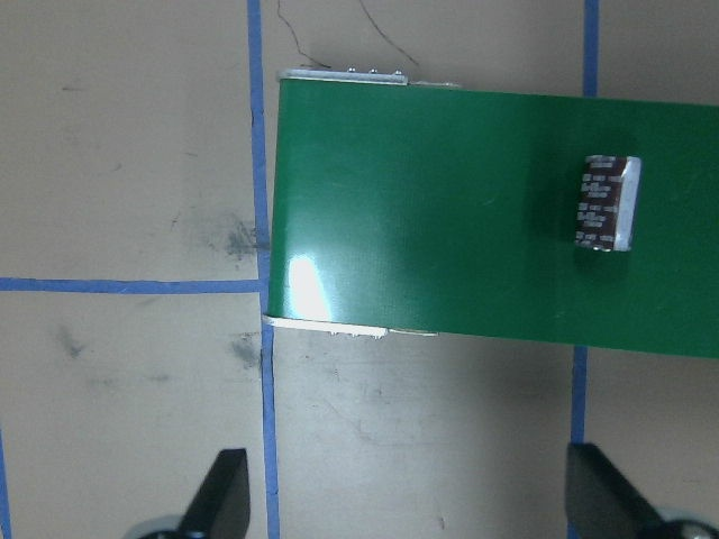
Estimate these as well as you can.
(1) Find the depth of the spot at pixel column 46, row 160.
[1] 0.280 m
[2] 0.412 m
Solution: [2] 0.412 m
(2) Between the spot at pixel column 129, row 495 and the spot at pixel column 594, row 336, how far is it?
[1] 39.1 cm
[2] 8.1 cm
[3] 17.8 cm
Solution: [1] 39.1 cm
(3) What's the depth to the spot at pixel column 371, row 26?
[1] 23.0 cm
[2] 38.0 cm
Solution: [2] 38.0 cm
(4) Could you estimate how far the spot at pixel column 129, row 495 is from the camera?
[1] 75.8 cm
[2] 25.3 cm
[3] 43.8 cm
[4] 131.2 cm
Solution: [3] 43.8 cm
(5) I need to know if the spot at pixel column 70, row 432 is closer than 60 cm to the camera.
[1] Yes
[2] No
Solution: [1] Yes
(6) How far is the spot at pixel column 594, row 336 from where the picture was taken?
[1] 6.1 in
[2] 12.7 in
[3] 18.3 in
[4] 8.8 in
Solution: [2] 12.7 in
